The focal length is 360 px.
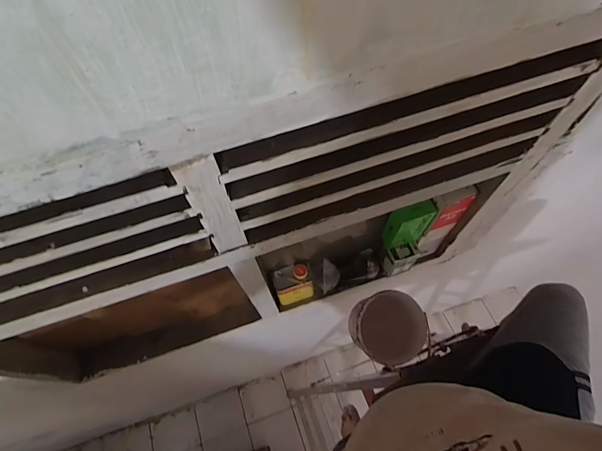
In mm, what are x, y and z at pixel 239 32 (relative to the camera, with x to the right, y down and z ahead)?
(-49, -154, 287)

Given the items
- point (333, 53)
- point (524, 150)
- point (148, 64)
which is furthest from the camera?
point (524, 150)

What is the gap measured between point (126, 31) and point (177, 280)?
46.8 centimetres

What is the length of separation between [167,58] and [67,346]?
99.2 centimetres

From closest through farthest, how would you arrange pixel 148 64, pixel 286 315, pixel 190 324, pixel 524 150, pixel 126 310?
pixel 148 64, pixel 524 150, pixel 126 310, pixel 190 324, pixel 286 315

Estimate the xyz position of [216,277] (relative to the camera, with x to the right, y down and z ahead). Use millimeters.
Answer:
(-253, 154, 1071)

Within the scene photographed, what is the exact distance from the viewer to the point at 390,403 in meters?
0.489

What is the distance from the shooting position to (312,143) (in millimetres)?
468

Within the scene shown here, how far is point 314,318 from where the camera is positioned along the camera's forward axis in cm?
264.9

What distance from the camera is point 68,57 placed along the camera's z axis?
10.27 inches

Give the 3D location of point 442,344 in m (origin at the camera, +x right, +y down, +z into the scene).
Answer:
(0.354, 0.298, 0.897)

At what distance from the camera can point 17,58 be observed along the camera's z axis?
25.2cm

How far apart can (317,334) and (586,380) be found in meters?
2.139

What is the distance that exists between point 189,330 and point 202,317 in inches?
2.84

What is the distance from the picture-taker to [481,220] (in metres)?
1.017

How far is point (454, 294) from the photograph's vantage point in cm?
227.8

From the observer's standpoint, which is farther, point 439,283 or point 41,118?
point 439,283

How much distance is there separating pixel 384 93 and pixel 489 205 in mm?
654

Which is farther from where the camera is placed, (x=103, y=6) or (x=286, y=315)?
(x=286, y=315)

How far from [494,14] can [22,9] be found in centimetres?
40.0

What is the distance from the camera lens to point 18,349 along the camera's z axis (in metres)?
0.871

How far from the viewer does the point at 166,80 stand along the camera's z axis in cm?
30.2

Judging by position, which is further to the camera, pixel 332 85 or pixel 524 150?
pixel 524 150
